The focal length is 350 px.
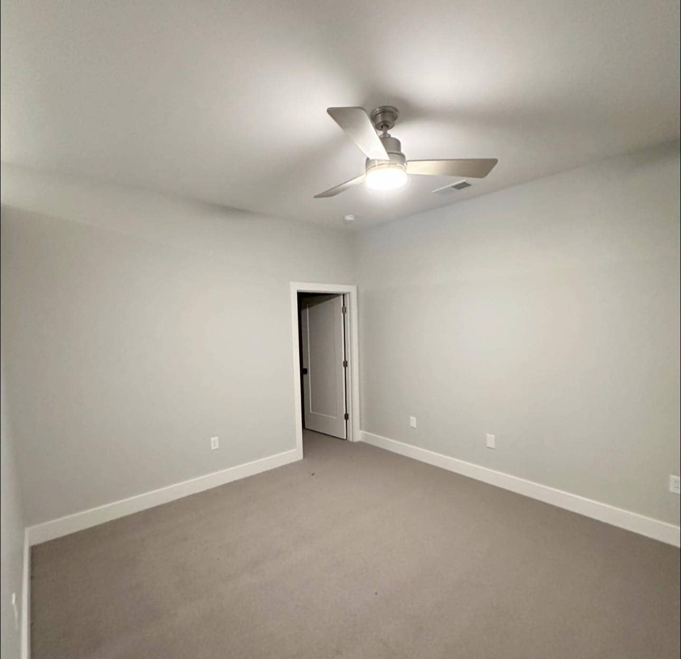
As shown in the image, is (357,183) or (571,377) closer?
(357,183)

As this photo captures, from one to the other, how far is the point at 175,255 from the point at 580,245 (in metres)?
3.24

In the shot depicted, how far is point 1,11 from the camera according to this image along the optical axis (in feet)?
3.85

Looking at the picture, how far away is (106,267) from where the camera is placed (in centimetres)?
270

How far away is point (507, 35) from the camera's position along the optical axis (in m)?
1.37

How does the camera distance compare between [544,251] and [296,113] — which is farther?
[544,251]

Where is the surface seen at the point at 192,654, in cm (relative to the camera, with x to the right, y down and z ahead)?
(-67, 148, 160)

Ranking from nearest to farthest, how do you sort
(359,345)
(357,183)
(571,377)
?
(357,183), (571,377), (359,345)

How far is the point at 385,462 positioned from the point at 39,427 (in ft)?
9.77

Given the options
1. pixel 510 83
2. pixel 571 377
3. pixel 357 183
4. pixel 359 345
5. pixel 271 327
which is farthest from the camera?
pixel 359 345

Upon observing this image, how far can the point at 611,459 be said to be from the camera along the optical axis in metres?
2.53

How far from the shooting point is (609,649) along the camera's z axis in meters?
1.58

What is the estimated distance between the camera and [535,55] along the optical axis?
1.46m

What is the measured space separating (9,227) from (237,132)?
5.64ft

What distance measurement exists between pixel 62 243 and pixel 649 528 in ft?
14.8

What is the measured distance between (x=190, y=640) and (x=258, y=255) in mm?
2914

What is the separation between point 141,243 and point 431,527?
3.13 meters

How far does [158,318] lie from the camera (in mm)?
2941

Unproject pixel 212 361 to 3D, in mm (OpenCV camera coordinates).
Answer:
(-1184, 296, 3250)

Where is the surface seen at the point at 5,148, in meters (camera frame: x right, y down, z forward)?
(-2.00, -1.08, 2.09)

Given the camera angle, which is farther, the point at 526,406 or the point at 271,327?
the point at 271,327

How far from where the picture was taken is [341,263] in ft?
14.0

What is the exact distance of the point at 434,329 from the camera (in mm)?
3598
